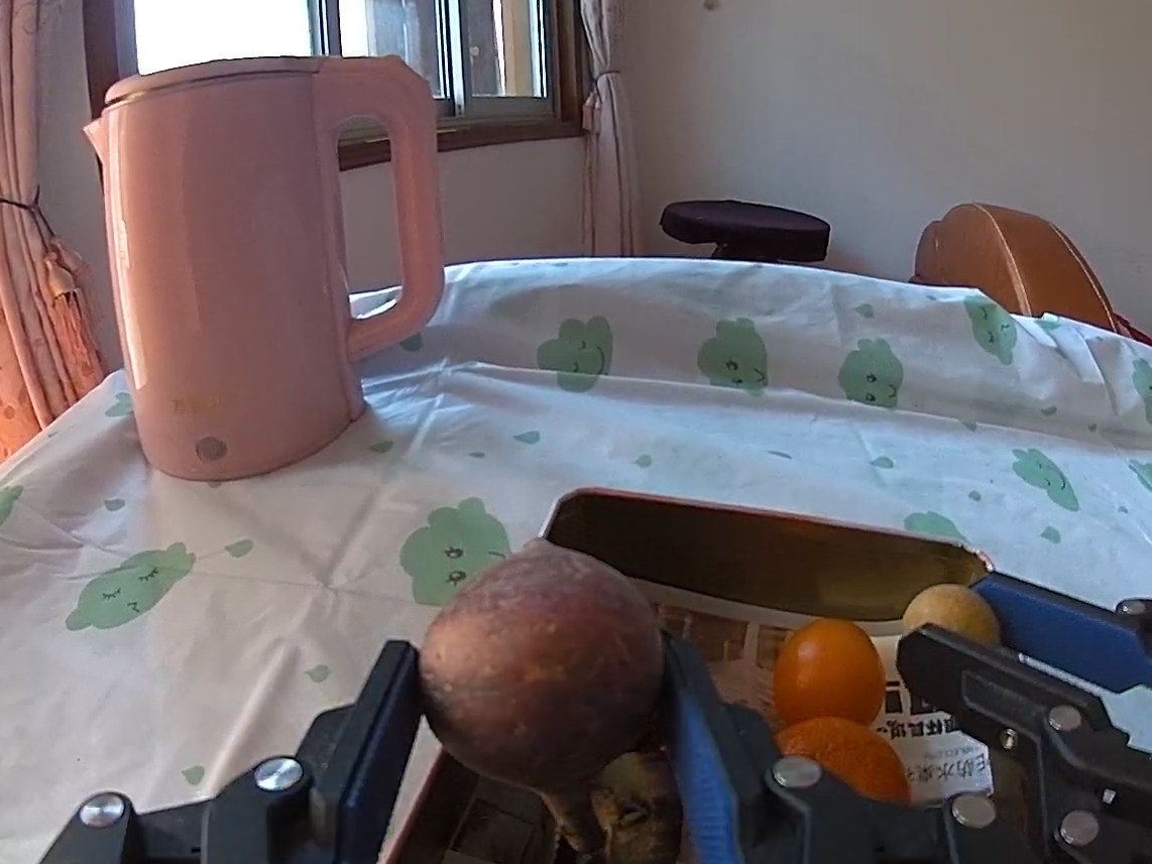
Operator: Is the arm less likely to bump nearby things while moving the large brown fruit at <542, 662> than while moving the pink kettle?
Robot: yes
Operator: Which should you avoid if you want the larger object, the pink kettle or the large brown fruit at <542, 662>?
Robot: the large brown fruit
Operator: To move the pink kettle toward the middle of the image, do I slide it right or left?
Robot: right
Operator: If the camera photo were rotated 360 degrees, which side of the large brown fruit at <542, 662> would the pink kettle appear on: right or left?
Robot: left
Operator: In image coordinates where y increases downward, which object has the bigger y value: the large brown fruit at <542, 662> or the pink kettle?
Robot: the large brown fruit
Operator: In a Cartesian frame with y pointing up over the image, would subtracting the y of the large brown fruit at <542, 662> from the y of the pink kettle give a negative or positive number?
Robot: positive
